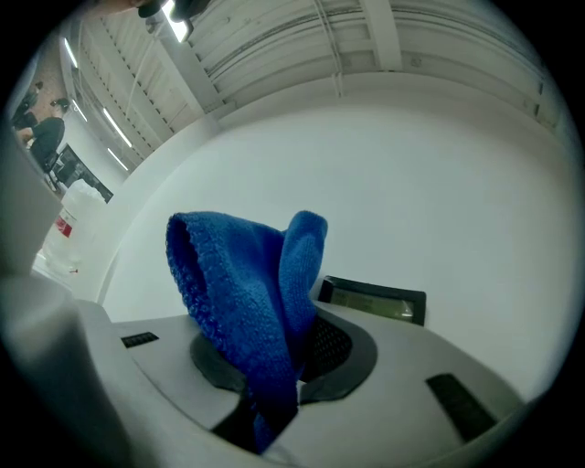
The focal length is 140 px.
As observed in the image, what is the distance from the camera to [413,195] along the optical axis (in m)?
0.126

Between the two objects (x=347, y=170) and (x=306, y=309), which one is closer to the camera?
(x=306, y=309)

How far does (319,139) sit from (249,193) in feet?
0.690

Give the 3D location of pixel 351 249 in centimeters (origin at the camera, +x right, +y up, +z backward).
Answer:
(5.5, -1.7, -12.4)

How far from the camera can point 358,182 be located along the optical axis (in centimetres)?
17.0

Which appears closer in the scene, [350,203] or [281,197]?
[350,203]

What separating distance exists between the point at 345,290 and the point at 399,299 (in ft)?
0.158

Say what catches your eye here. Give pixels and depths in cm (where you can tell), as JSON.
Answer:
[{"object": "panel", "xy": [375, 300], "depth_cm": 10.1}, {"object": "cloth", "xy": [242, 292]}]

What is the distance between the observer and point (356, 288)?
0.100 meters

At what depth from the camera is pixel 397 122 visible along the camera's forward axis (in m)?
0.238

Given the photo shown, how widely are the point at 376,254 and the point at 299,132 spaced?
41.0 cm

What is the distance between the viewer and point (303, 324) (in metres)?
0.074

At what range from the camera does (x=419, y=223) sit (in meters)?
0.108

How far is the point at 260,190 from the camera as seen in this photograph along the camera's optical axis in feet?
0.830

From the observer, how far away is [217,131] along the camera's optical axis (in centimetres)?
124.7

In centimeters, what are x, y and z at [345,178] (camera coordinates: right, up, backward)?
(7.5, 7.6, -18.5)

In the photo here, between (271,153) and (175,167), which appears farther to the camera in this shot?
(175,167)

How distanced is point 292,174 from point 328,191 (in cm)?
9.6
